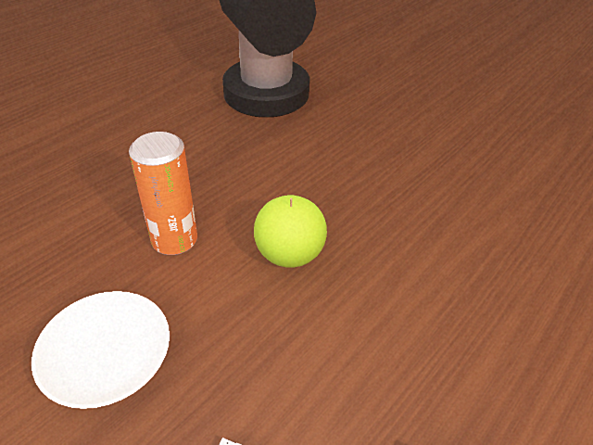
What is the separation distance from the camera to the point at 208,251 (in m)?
0.565

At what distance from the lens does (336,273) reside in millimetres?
548

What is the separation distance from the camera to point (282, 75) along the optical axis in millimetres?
755

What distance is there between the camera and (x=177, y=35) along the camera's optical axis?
0.967 m

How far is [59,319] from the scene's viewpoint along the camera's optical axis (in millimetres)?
467

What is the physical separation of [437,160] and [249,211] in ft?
0.906

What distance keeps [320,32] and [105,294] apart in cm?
71.1

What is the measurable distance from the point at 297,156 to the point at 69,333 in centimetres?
37.2

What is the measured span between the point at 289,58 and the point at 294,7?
8.9 cm

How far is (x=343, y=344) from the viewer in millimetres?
485

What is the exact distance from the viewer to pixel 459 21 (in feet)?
3.426

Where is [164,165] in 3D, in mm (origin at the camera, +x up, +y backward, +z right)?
(54, -470, -125)

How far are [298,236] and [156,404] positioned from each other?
0.668 ft

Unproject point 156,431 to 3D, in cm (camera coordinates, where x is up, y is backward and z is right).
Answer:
(-17.5, -41.7, -11.8)

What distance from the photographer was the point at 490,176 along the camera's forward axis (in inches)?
26.73

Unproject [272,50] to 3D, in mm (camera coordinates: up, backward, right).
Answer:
(240, -701, -33)

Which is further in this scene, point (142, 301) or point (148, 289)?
point (148, 289)

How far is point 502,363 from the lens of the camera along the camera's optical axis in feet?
1.564

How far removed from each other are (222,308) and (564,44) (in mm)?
861
